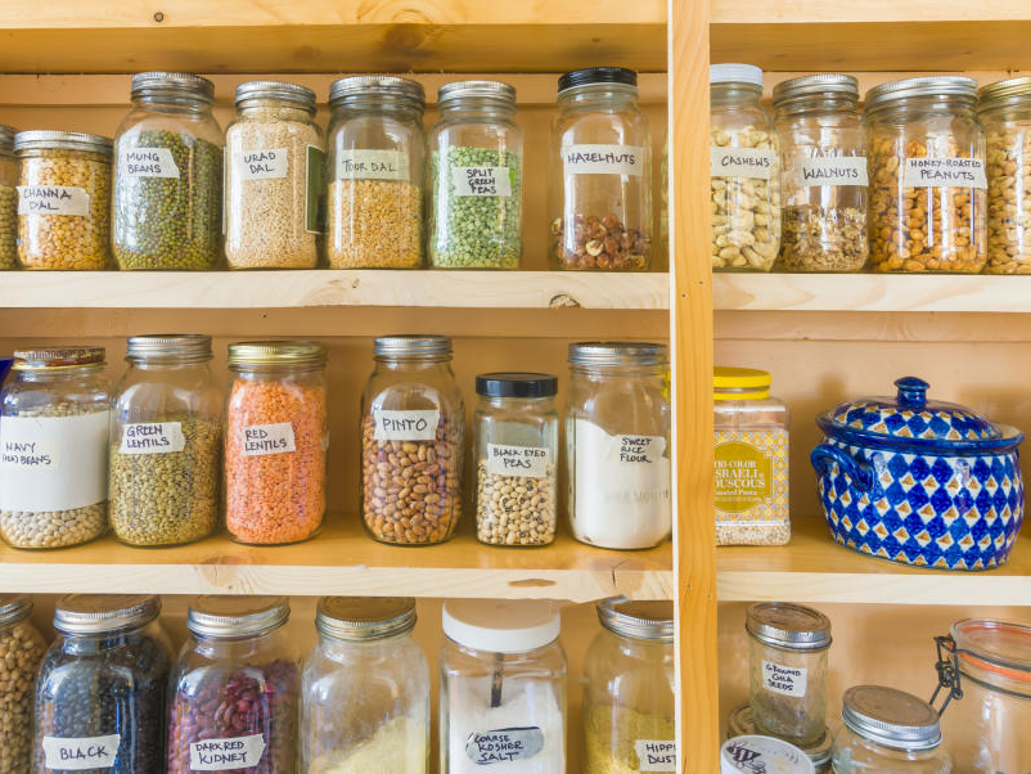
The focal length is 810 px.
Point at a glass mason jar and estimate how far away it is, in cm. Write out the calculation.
Position in the image: (165, 441)
Edges: (160, 544), (170, 336)
Apparent span = √((170 - 160)² + (544 - 336)²) = 208 px
True span ≈ 17.9 cm
Distance = focal length × true span / apparent span = 810 × 17.9 / 208 = 69.7 cm
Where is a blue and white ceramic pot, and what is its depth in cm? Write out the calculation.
Position in the image: (921, 480)
Edges: (820, 444), (1021, 518)
Apparent span = √((1021 - 820)² + (518 - 444)²) = 214 px
True span ≈ 17.5 cm
Distance = focal length × true span / apparent span = 810 × 17.5 / 214 = 66.2 cm
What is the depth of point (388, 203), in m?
0.68
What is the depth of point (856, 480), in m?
0.69
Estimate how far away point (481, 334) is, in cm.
81.9
